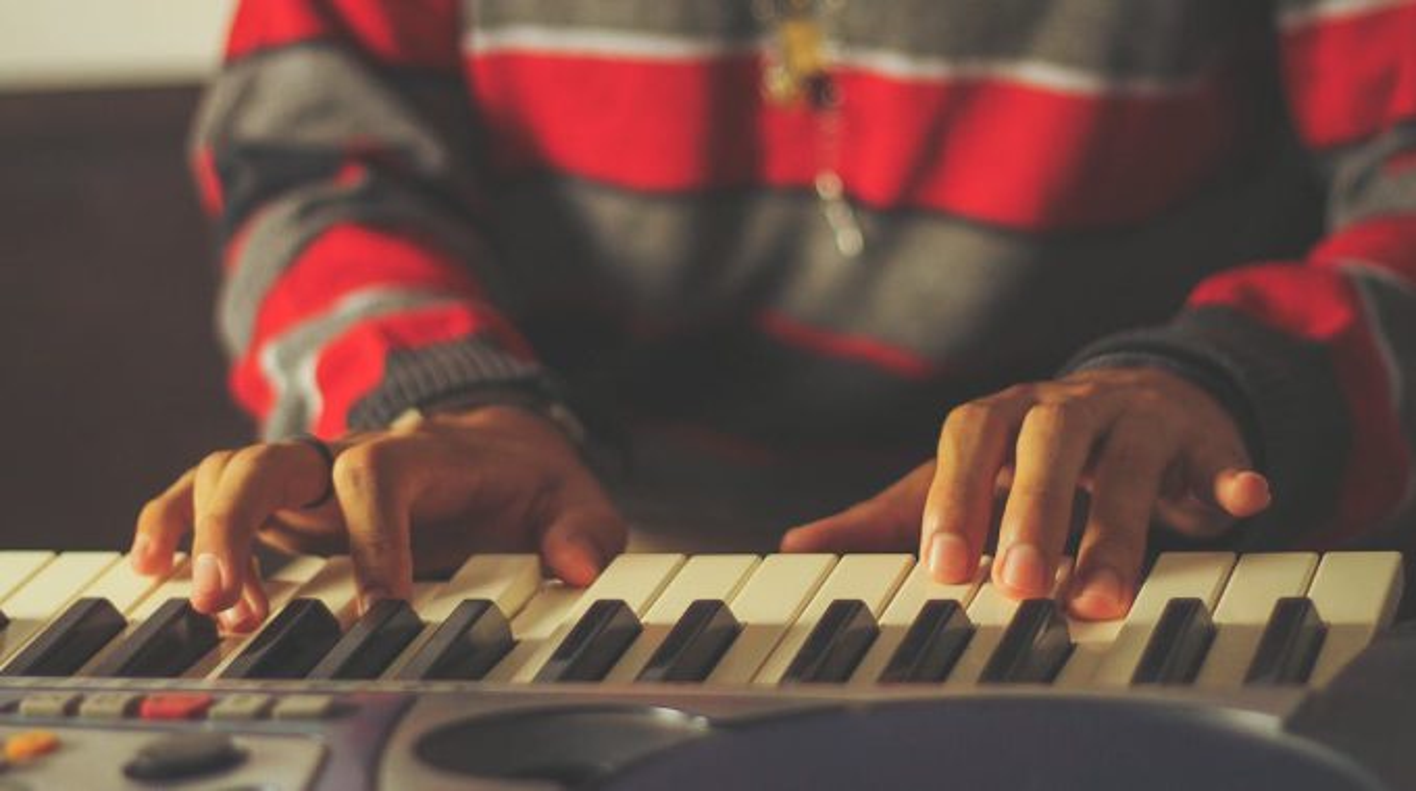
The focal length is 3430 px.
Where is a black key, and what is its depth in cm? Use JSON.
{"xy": [161, 644], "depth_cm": 95.3}
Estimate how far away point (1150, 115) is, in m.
1.350
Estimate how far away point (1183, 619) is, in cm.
90.1
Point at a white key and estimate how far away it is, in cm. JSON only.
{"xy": [609, 585], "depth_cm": 98.0}
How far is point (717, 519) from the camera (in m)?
1.415
